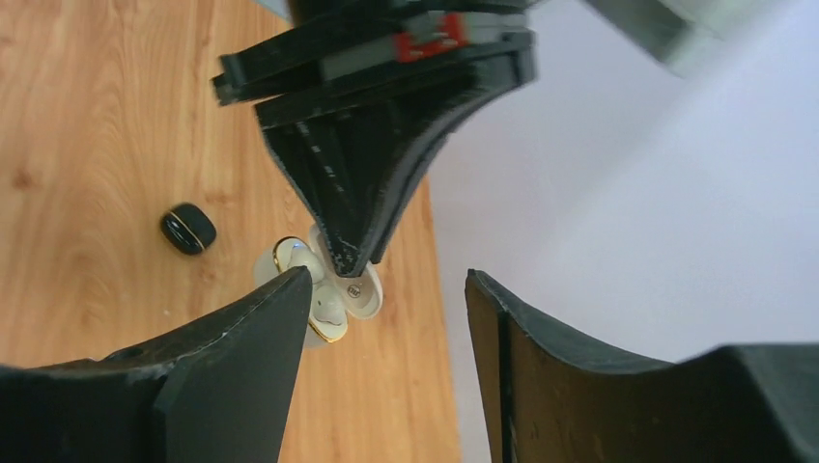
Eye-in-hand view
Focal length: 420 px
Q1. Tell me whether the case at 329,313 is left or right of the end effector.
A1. left

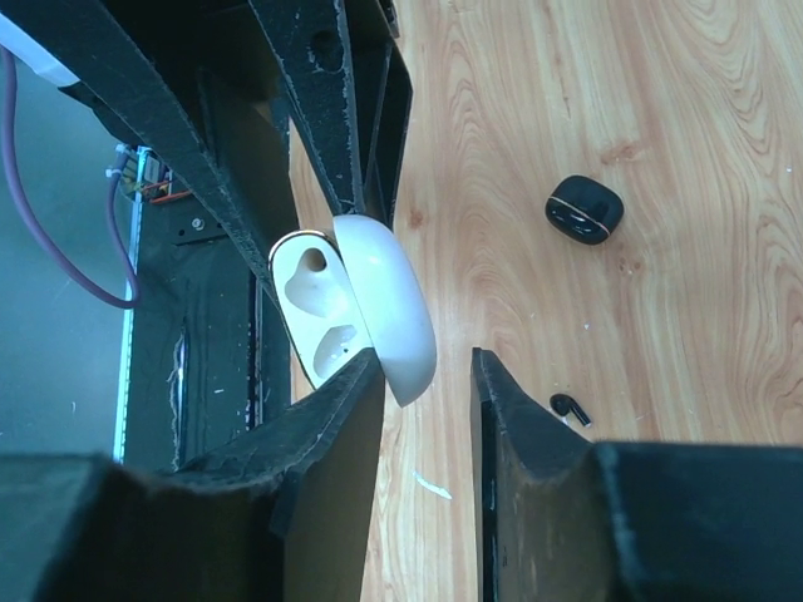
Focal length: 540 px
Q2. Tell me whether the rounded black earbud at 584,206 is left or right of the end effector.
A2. right

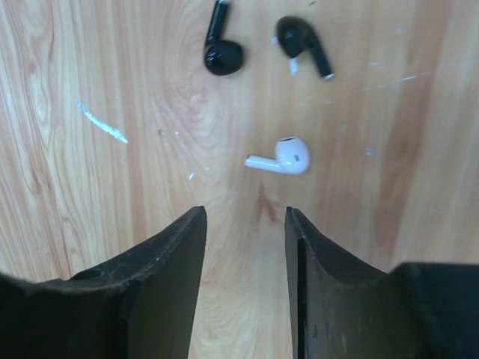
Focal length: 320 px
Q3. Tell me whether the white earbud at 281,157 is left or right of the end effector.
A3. right

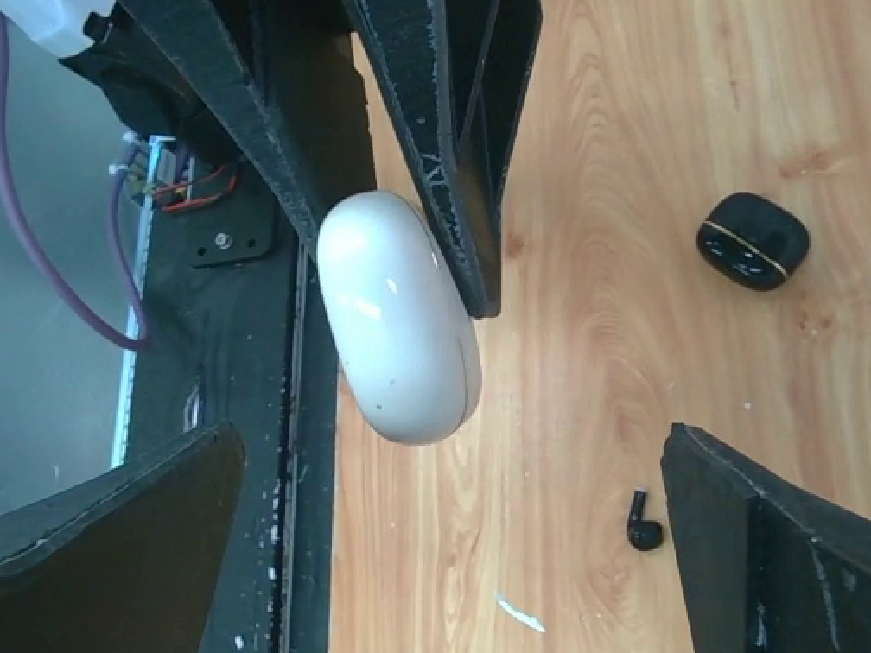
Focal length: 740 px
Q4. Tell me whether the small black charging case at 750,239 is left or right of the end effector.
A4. right

